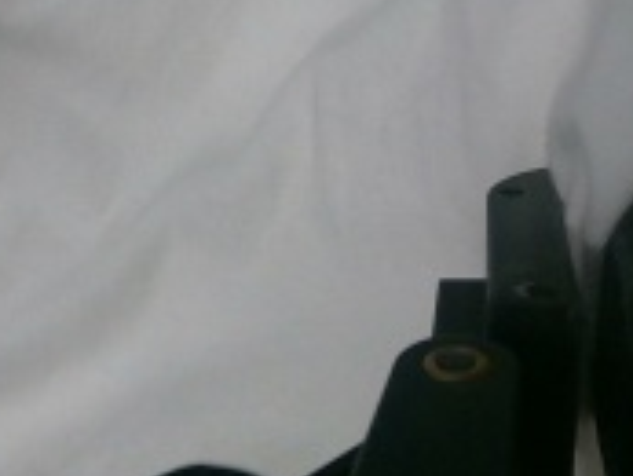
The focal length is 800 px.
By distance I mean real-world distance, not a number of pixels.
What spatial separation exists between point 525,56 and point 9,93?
0.350 feet

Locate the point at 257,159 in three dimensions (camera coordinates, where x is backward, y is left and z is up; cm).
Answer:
(-16.2, 1.1, 1.6)

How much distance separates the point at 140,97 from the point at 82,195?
0.078ft

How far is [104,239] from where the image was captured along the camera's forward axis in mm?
174

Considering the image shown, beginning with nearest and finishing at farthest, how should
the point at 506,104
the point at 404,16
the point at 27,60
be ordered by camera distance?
the point at 506,104
the point at 404,16
the point at 27,60

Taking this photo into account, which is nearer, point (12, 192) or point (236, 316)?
point (236, 316)

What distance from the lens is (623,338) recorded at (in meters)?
0.07

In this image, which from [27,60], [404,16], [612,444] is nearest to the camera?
[612,444]

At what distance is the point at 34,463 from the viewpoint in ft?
0.59

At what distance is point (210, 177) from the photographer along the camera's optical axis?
166 mm

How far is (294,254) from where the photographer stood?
0.512ft

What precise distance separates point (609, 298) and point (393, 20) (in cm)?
8.0

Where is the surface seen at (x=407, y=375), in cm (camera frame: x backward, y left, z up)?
(-6.9, -0.8, -1.2)

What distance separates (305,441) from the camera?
0.475ft

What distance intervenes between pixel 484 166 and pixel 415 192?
1.6 centimetres

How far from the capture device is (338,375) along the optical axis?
146mm

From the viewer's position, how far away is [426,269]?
137mm

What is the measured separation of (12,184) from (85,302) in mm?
29

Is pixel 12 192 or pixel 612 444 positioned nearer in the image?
pixel 612 444

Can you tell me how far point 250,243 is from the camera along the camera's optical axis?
16.2cm

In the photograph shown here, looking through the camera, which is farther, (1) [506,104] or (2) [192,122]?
(2) [192,122]

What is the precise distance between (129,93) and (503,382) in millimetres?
124

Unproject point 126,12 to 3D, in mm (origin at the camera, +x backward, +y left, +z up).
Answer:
(-162, 36, 44)
